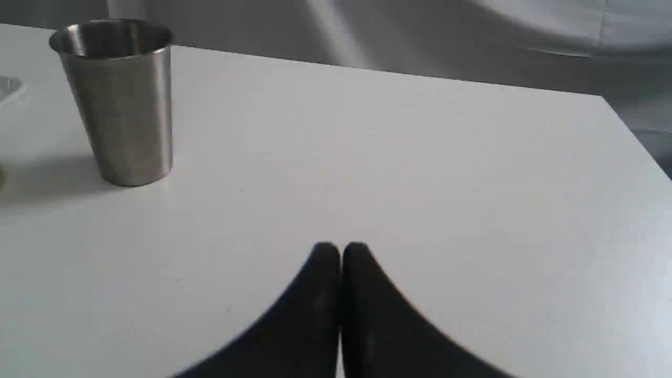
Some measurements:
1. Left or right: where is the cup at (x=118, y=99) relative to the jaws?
Easy: left.
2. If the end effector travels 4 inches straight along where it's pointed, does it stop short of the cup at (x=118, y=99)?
Yep.
